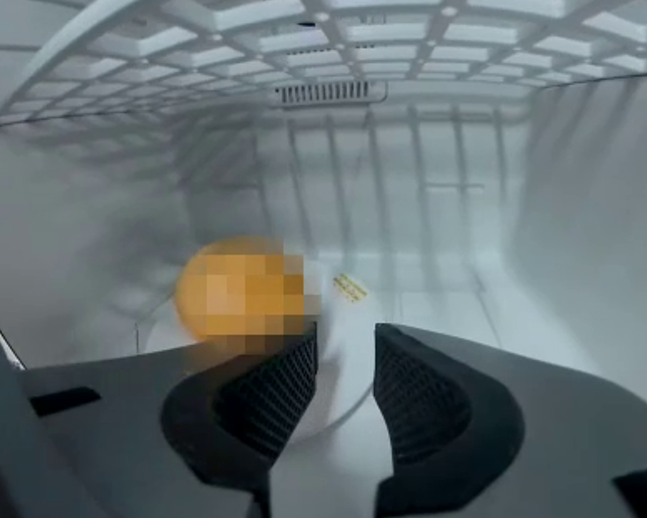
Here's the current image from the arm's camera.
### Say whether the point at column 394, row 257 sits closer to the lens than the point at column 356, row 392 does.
no

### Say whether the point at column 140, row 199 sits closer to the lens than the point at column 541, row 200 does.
no

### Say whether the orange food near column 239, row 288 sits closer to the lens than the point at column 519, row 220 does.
yes

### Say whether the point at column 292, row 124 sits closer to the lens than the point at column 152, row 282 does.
yes

